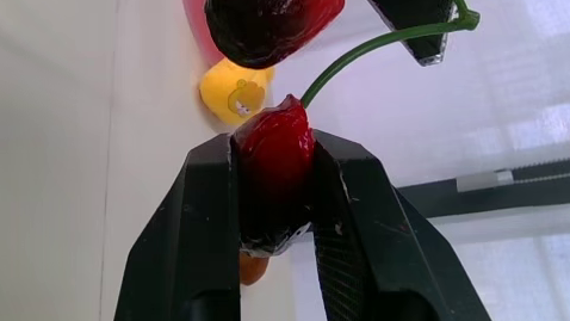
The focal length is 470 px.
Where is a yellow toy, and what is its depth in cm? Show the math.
Pixel: (231, 90)
Edge pixels: (199, 85), (263, 98)
Apparent size = √((263 − 199)² + (98 − 85)²) = 65 px
Real size ≈ 7.7 cm
Depth = focal length × real size ÷ apparent size = 470 × 7.7 ÷ 65 = 55.7 cm
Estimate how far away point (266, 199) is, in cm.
8.4
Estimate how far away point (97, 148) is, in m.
0.35
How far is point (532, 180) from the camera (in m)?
0.69
